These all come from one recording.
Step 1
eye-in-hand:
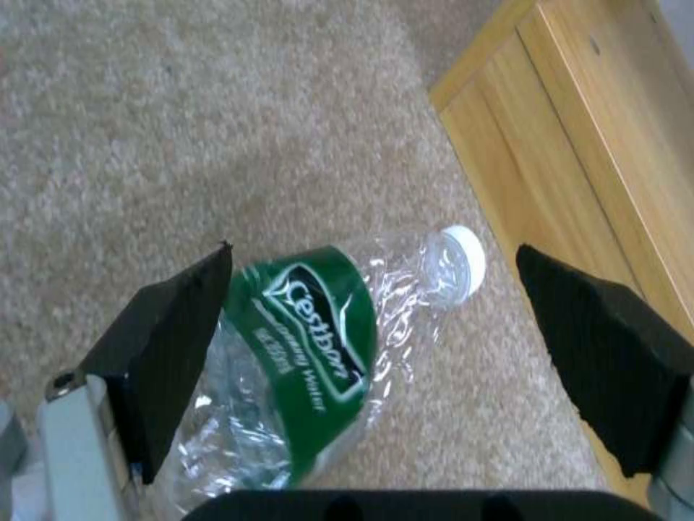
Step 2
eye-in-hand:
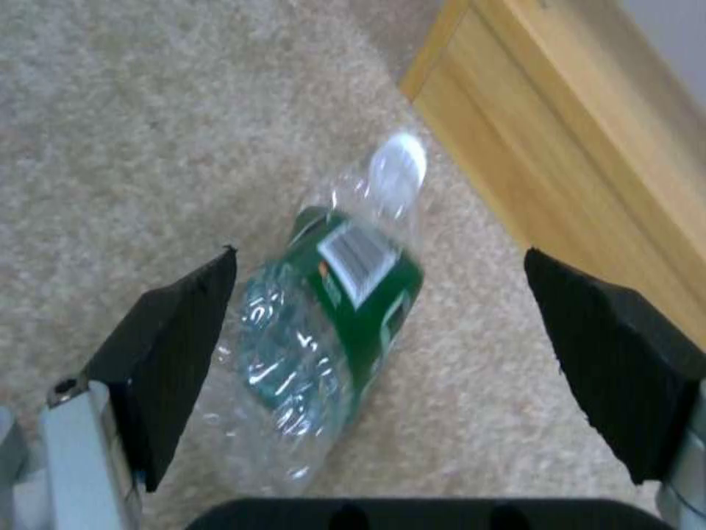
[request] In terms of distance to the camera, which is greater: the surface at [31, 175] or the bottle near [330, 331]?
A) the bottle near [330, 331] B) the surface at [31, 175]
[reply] B)
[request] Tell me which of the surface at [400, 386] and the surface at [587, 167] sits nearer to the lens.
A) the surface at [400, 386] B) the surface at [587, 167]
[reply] A)
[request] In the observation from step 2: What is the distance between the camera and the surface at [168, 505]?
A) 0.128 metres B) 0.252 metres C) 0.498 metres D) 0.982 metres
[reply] A)
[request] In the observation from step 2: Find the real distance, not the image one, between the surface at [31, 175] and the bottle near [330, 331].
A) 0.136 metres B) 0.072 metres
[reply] A)
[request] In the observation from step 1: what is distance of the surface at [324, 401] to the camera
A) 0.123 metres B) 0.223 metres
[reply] A)
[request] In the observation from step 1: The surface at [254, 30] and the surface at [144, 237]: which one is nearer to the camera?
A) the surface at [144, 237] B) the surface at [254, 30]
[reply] A)
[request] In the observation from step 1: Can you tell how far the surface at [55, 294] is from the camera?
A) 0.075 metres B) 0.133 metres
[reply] B)
